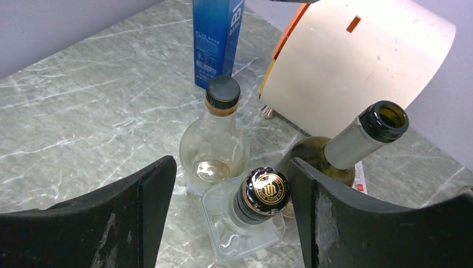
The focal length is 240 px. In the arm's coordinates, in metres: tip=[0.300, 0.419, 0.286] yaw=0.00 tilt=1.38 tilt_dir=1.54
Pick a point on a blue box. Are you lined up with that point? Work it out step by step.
Blue box: pixel (217, 13)
Going straight down, the gripper lands at: (212, 226)
Offset right in the image ≈ -0.016 m, after correcting for the viewing angle (in raw pixels, the point is right of the landing spot)
Offset up in the image ≈ 0.253 m
Image right, in the arm's axes = (cos(yaw), sin(yaw)) = (cos(0.00), sin(0.00)) = (1.000, 0.000)
Image up, in the arm's axes = (-sin(yaw), cos(yaw)) = (0.000, 1.000)
Move = offset right × image right + offset up × image up = -0.016 × (1.000, 0.000) + 0.253 × (0.000, 1.000) = (-0.016, 0.253) m
Target = tip + move = (0.300, 0.419) + (-0.016, 0.253) = (0.284, 0.672) m
Length of the move = √((-0.016)² + 0.253²) = 0.254 m
Lined up (within 0.02 m)? 0.254 ≥ 0.02, so no
